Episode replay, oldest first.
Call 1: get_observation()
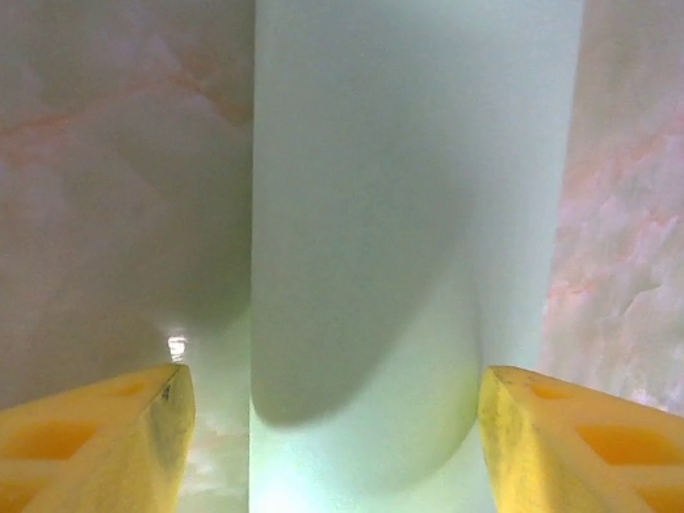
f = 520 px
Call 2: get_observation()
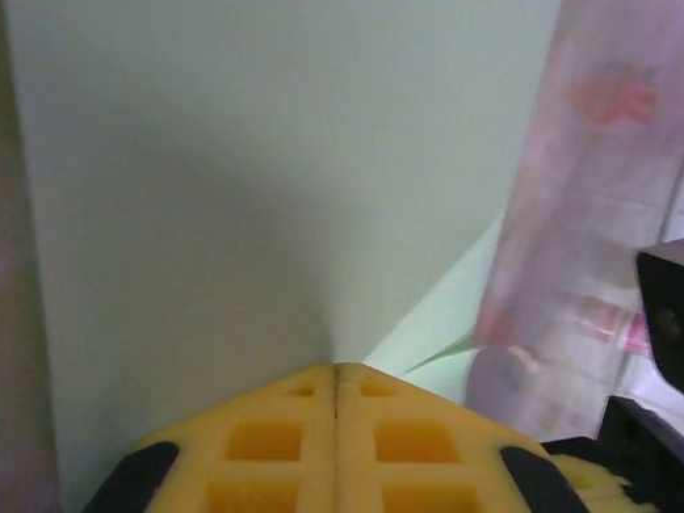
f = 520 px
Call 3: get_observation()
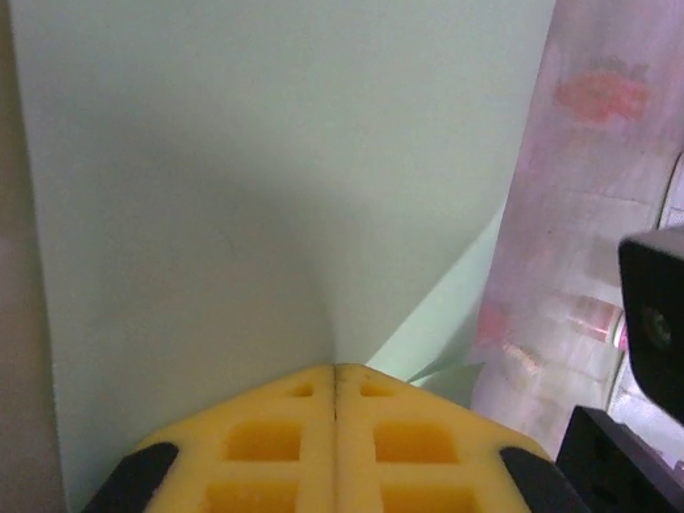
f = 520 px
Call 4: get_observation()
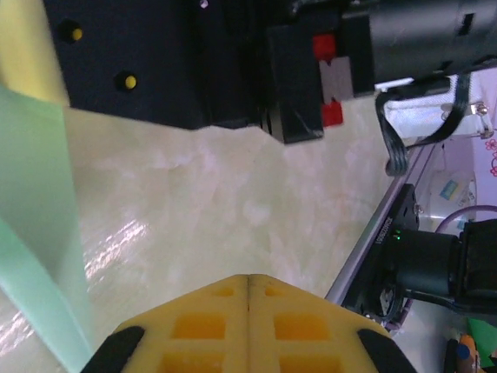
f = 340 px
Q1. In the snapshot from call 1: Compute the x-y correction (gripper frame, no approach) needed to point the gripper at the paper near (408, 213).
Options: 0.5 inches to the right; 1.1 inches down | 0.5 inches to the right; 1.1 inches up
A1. 0.5 inches to the right; 1.1 inches up

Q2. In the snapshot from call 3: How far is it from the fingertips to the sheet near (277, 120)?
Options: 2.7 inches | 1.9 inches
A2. 1.9 inches

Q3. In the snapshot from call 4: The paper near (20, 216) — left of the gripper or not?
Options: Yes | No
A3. Yes

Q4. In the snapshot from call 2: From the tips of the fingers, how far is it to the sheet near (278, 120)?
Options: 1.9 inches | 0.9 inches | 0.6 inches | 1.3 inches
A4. 1.9 inches

